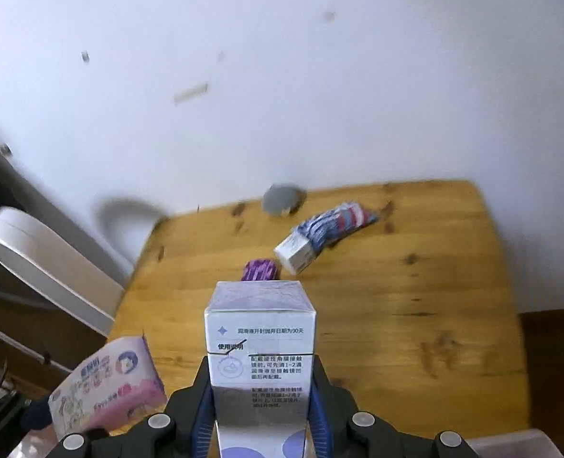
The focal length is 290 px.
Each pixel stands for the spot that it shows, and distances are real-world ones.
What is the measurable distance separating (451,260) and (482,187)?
0.206 metres

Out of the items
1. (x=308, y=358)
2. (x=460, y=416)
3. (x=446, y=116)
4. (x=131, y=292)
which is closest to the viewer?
(x=308, y=358)

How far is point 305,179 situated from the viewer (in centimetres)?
54.2

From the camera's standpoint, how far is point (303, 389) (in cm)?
9.1

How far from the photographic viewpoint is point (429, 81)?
34.3 cm

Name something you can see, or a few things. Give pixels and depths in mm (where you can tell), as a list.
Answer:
- white chair (38,257): 391 mm
- bin (545,452)
- wipes pack (106,385)
- tall white carton (261,370): 90 mm

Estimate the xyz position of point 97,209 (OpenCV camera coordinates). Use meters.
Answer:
(-0.489, -0.070, 0.681)

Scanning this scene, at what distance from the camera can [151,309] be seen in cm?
46.8

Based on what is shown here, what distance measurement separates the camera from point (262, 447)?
0.092 metres

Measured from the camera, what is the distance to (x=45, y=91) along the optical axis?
0.419 meters

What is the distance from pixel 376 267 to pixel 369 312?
6.8cm

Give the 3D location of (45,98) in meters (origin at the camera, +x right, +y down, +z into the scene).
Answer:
(-0.484, -0.311, 0.432)

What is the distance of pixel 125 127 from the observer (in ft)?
1.630

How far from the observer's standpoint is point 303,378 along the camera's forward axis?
9.1 cm

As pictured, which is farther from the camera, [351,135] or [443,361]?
[351,135]

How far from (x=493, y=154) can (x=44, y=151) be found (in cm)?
94.4

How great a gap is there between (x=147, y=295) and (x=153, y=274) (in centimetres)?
4.8

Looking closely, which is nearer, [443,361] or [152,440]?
[152,440]
